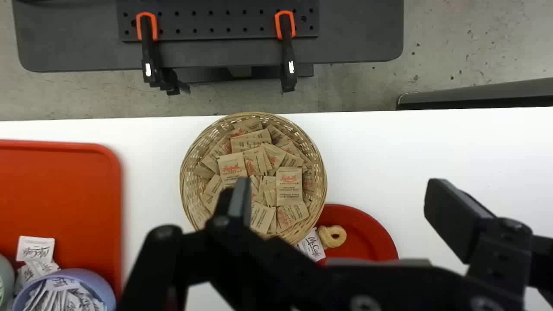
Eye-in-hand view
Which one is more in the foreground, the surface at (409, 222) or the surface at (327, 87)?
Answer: surface at (409, 222)
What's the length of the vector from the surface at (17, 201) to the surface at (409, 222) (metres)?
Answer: 0.674
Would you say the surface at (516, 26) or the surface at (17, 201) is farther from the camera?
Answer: surface at (516, 26)
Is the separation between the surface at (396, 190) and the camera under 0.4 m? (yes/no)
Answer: no
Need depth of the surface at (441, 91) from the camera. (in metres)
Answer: 1.242
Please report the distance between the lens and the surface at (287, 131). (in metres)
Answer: 0.499
